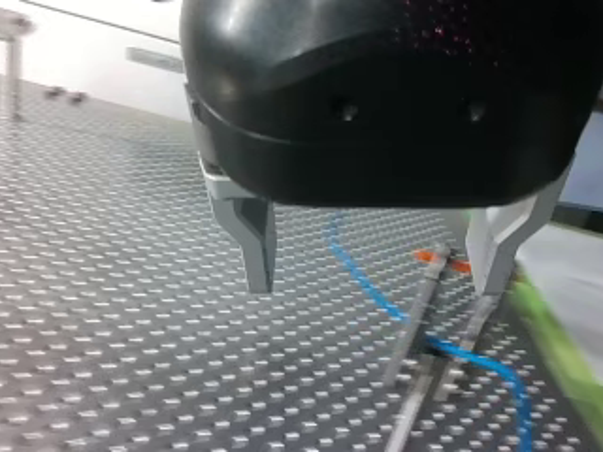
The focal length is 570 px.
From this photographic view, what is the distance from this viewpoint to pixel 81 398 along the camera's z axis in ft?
1.028

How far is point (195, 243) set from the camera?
503 millimetres

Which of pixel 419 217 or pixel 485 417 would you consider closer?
pixel 485 417

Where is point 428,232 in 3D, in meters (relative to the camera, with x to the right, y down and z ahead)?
(0.151, 0.008, 0.674)

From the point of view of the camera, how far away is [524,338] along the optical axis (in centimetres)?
49.6

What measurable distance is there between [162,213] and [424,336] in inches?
14.79

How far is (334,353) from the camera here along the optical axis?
407 mm

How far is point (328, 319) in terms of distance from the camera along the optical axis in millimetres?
446

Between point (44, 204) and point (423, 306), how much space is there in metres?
0.396

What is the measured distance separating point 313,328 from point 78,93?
0.545 meters

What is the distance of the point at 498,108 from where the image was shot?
8.0 cm

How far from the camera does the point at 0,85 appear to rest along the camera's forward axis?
746 millimetres

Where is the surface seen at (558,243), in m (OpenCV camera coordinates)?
(0.360, 0.025, 0.784)

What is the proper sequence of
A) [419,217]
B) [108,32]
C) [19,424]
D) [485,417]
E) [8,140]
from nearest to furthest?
[19,424] → [485,417] → [8,140] → [419,217] → [108,32]

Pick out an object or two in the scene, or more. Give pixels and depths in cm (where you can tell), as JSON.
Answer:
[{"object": "blue cable", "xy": [379, 300]}, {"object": "orange clip", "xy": [462, 268]}, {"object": "thin upright post", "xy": [419, 302], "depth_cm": 20.4}]

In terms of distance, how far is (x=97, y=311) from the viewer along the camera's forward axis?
38.4cm

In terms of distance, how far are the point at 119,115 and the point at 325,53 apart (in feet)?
2.420
